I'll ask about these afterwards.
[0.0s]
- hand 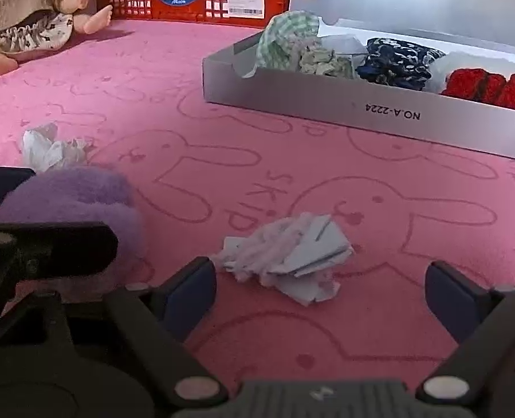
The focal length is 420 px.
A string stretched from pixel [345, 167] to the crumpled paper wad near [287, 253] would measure 3.9 inches.
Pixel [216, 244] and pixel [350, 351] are 3.2 inches apart.
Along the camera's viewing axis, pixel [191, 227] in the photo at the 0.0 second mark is 8.2 inches out.
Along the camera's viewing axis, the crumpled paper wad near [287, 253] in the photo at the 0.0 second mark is 6.6 inches out.
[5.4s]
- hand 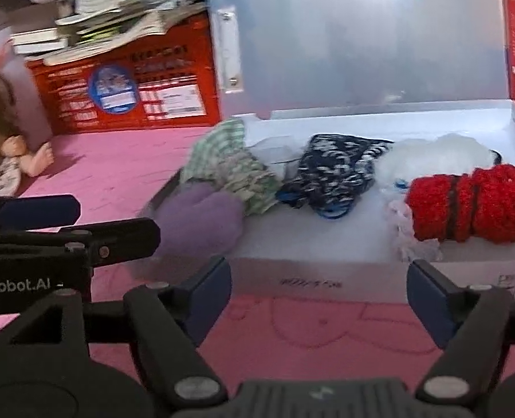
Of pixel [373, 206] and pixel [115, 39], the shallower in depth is pixel [373, 206].
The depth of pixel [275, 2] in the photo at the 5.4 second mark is 17.0 inches.
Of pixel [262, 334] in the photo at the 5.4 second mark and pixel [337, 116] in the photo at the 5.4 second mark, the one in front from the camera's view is pixel [262, 334] in the photo at the 5.4 second mark.
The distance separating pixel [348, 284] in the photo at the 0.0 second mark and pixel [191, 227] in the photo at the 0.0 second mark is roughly 3.2 inches.
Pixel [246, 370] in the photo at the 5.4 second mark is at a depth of 9.1 inches.
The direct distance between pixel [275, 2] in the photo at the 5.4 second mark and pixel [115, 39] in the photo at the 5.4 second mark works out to 7.3 inches.
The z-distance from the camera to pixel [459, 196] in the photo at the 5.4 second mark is 9.6 inches.
